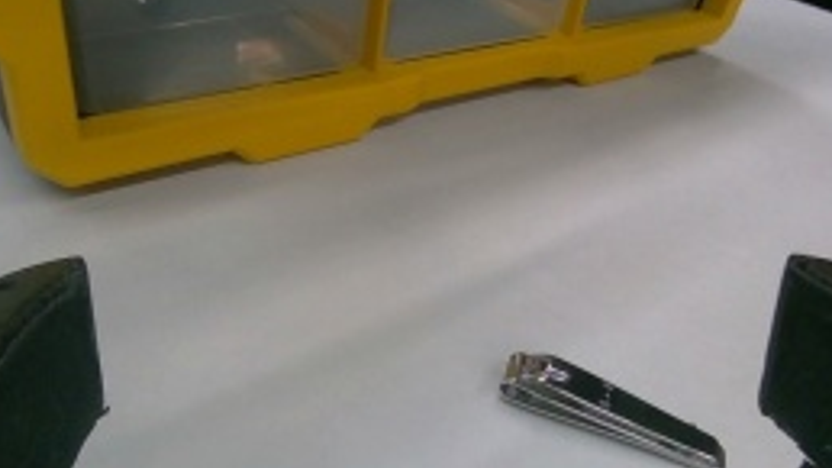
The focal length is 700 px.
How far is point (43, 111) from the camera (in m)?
0.21
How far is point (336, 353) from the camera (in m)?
0.20
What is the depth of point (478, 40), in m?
0.32
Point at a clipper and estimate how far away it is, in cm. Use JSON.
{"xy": [611, 411], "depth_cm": 17.9}
